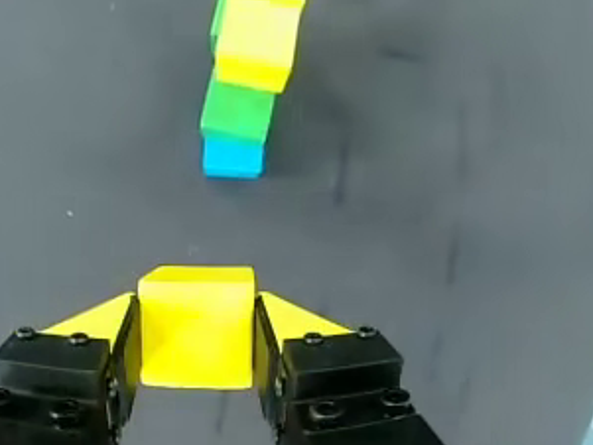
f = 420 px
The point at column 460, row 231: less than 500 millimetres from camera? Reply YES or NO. YES
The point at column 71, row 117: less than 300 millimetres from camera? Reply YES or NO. YES
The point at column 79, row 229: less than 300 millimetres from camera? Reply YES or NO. YES
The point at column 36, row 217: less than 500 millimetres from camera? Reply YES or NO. YES
